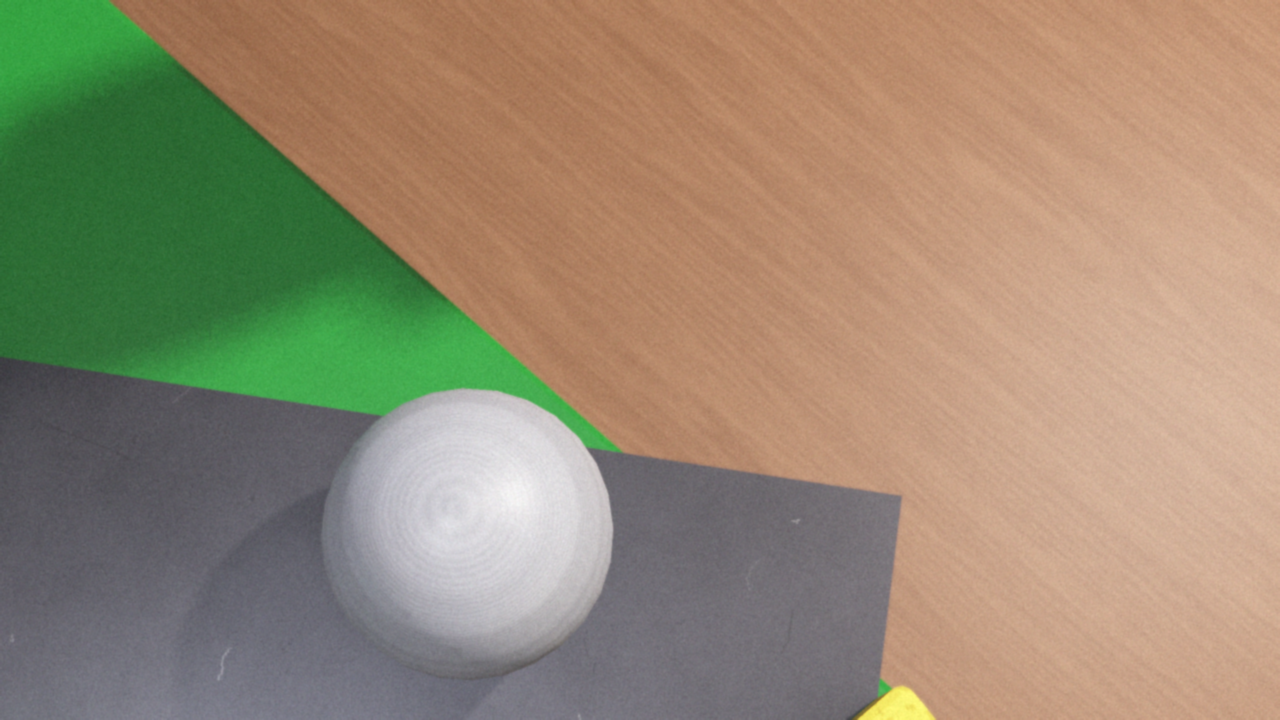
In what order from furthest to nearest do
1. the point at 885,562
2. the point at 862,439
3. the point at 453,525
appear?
the point at 862,439 > the point at 885,562 > the point at 453,525

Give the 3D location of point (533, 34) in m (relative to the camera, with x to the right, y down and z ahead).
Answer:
(-0.070, -0.213, 1.193)

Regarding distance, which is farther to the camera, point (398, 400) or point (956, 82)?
point (956, 82)

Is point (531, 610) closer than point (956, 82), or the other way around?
point (531, 610)

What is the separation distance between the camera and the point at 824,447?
1125 mm

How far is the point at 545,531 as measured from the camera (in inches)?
15.45

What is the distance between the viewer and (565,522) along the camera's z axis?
1.299 ft

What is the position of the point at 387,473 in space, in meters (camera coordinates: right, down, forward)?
(-0.055, 0.025, 0.394)

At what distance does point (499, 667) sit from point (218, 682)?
0.082m

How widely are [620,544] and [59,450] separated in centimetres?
14.3

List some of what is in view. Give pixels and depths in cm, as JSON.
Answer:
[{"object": "ball", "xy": [467, 534], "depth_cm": 38.6}]

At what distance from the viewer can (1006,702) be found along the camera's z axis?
3.565 ft

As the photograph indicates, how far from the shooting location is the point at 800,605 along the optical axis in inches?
17.68

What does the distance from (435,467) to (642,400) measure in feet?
2.436

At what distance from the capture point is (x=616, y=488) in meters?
0.456

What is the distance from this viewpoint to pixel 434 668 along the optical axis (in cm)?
40.3

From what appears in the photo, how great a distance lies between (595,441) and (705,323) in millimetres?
688

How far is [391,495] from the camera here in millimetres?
391
